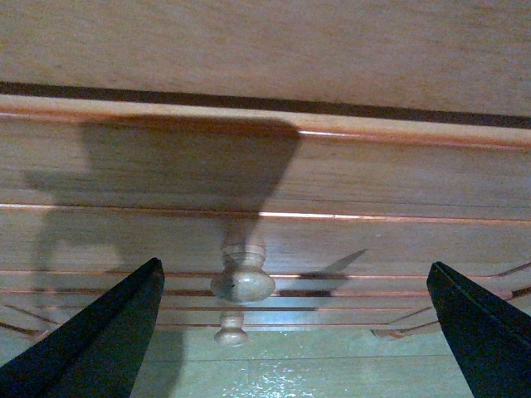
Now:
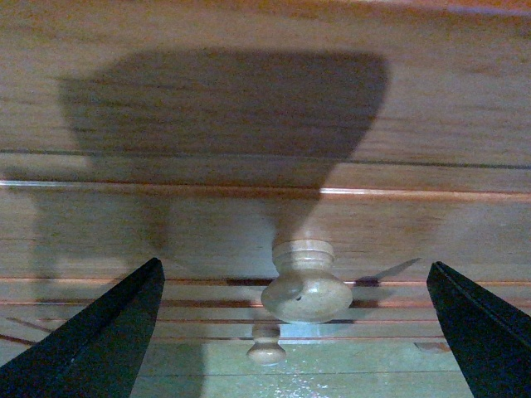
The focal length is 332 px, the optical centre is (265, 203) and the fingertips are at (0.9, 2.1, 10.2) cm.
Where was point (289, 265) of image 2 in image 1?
[230, 262]
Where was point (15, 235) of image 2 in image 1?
[22, 239]
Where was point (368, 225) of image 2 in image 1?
[282, 236]
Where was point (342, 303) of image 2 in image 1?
[265, 289]
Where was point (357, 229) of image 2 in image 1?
[277, 237]
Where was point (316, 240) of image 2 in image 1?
[250, 244]
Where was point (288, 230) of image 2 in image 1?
[227, 238]
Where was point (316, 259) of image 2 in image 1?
[249, 258]
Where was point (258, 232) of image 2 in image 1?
[209, 239]
